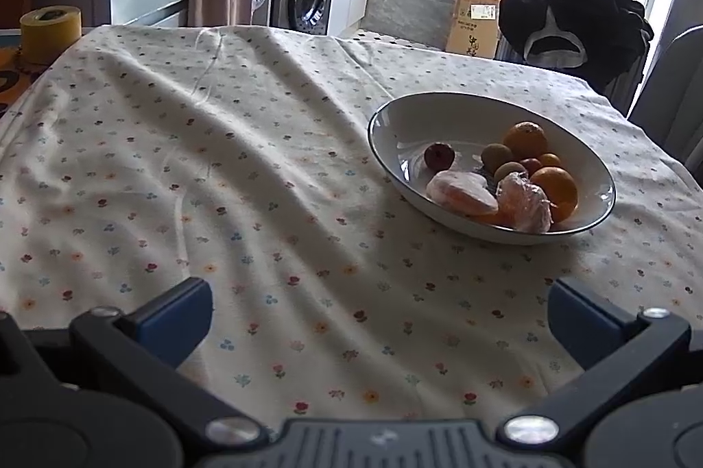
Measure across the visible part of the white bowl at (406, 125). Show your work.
Physical size ~ 20.1 cm
Opposite edges: (368, 130), (611, 208)
Size in pixels = sqrt((611 - 368)**2 + (208 - 130)**2) = 255 px
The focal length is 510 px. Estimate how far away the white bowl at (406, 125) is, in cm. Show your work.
Depth = focal length * physical size / size in pixels = 510 * 20.1 / 255 = 40.2 cm
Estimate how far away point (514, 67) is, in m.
0.712
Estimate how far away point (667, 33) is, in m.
1.314
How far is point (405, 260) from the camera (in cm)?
33.4
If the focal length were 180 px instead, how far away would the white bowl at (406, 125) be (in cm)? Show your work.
Depth = focal length * physical size / size in pixels = 180 * 20.1 / 255 = 14.2 cm
